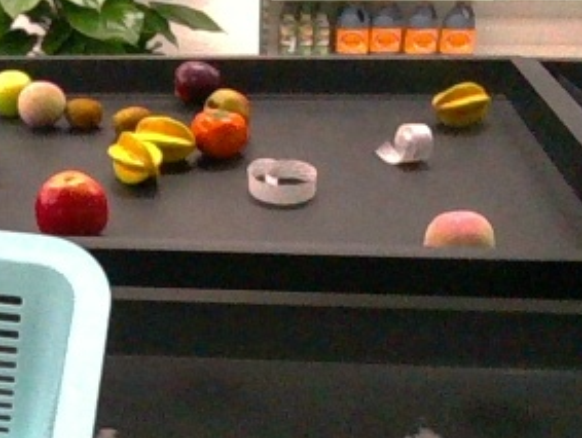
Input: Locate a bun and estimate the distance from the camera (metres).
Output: No bun in view, so I can't say.
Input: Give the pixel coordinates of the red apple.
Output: column 68, row 202
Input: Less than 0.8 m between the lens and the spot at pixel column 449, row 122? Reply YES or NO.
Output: NO
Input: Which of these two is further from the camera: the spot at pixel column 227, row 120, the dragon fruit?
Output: There isn't a dragon fruit in this view.
